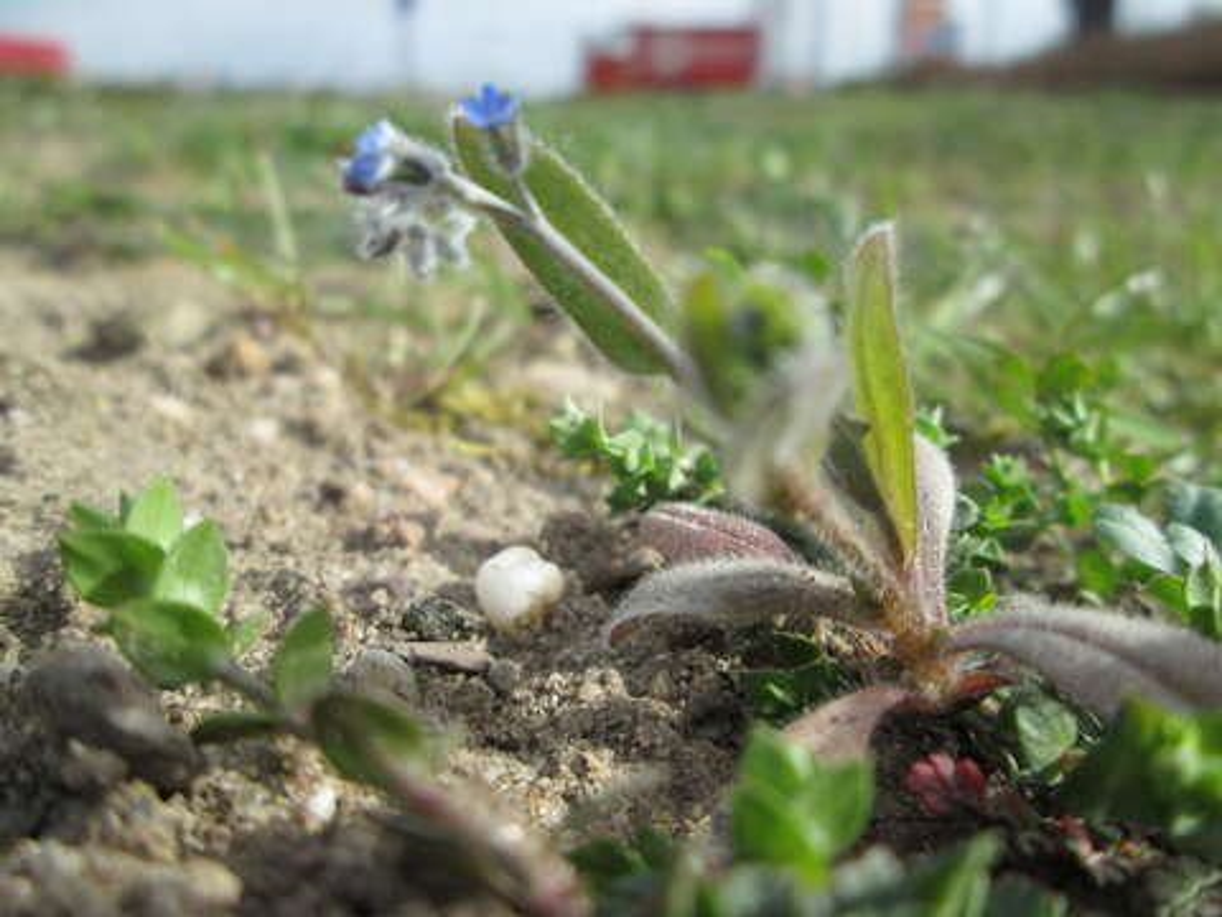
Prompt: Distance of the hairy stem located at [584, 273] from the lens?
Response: ~10.5 centimetres

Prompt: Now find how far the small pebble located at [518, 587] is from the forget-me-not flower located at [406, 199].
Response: ~3.0 centimetres

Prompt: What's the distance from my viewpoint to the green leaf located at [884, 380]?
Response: ~10.9 centimetres

